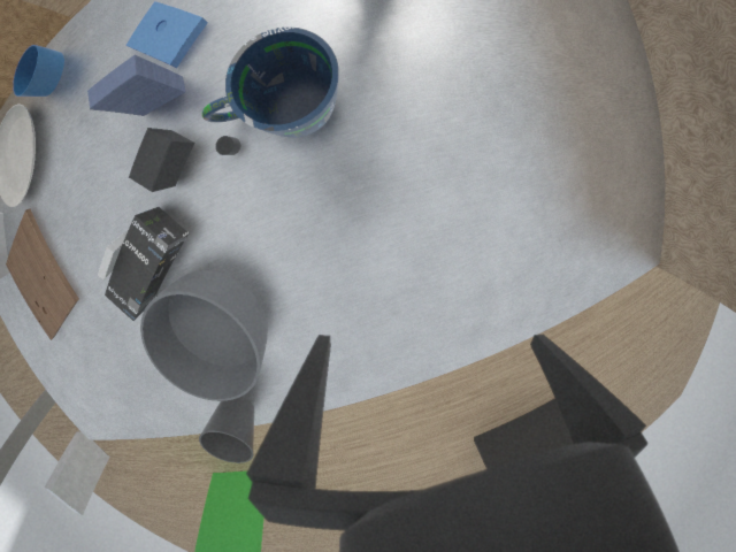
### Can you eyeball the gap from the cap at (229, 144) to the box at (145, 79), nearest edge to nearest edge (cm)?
8 cm

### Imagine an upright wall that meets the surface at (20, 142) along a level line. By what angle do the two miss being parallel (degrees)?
90 degrees

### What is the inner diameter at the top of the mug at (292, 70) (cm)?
8 cm

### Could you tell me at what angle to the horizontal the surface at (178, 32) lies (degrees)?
0 degrees

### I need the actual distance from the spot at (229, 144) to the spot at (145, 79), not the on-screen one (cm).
11 cm

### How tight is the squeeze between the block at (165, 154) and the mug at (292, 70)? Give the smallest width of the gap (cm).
4 cm

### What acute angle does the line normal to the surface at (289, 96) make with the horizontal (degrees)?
90 degrees

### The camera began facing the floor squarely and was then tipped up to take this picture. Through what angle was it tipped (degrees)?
23 degrees

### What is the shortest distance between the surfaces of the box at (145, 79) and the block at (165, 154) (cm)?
4 cm

